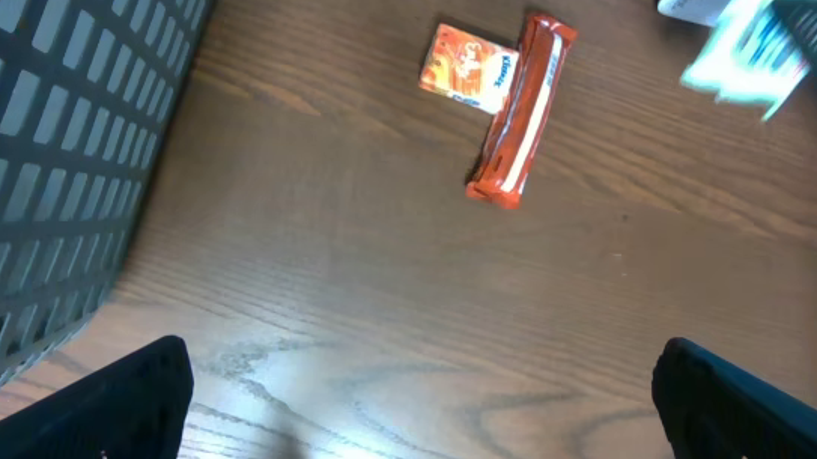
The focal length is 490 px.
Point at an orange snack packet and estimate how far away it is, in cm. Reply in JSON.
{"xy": [495, 185], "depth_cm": 41.9}
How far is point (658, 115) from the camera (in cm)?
46.7
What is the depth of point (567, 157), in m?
0.452
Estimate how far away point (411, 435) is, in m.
0.417
